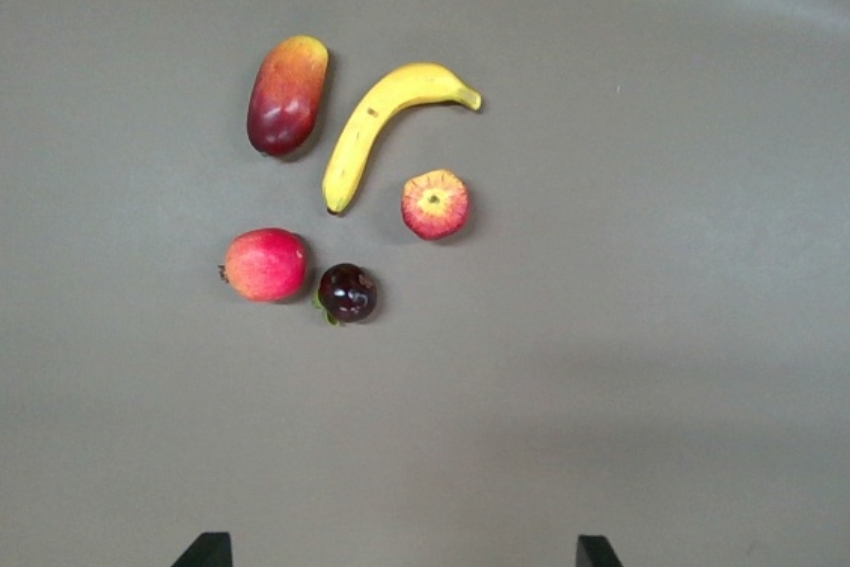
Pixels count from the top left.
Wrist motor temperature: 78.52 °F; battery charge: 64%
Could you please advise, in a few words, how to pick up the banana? Grip its middle gently, without squeezing
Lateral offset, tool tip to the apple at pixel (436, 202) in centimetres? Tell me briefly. 0.6cm right to line up with the apple at pixel (436, 202).
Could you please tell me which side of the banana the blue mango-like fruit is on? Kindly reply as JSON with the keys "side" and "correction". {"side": "left", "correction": "The mango-like fruit is red and yellow, not blue."}
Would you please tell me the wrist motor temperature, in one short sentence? The wrist motor temperature is 78.52 °F.
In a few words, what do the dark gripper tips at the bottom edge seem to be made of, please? Black plastic or rubber
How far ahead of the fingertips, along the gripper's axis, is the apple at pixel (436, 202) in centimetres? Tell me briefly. Around 41.3cm forward.
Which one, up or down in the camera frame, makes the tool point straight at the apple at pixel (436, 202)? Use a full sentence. Shift up, then it points at the apple at pixel (436, 202).
